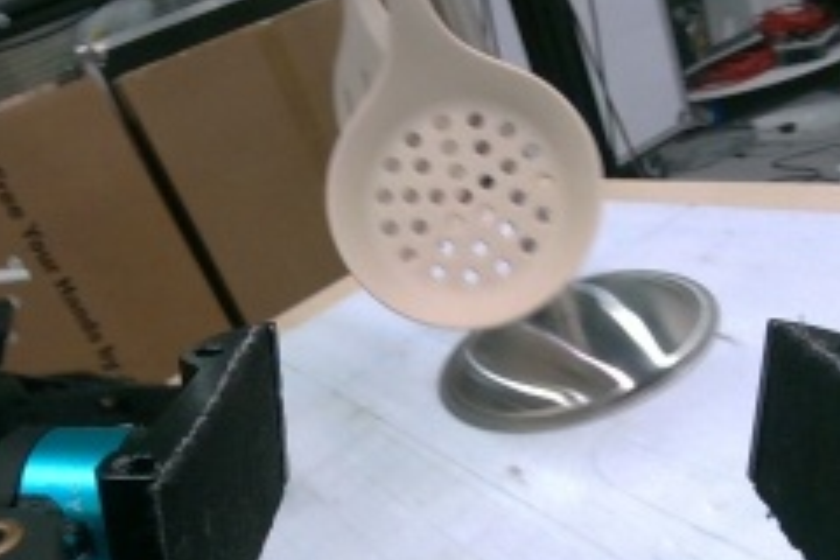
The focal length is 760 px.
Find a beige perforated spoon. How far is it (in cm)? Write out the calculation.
Location: (463, 166)
Endpoints: (353, 114), (598, 159)
Span in the image = √((598 - 353)² + (159 - 114)²) = 249 px
Actual span ≈ 9.5 cm
Depth = focal length × actual span / span in the image = 760 × 9.5 / 249 = 29.0 cm
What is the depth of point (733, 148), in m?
2.479
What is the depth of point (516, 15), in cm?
140.8
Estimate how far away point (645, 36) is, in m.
2.465
